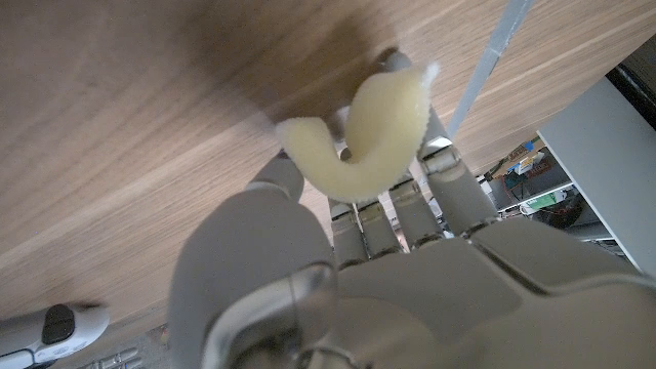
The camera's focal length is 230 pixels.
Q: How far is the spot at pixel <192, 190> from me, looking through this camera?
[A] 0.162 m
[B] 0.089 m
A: [A]
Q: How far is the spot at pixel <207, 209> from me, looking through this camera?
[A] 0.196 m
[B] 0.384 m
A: [A]
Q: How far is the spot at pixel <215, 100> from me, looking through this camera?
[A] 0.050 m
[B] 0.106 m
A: [B]
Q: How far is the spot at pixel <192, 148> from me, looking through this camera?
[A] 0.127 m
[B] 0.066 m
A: [A]
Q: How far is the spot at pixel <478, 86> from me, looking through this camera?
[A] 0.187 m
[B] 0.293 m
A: [A]
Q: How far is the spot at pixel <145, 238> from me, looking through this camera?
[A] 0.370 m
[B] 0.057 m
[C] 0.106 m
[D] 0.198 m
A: [D]
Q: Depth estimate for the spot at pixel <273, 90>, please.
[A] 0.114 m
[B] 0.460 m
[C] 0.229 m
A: [A]
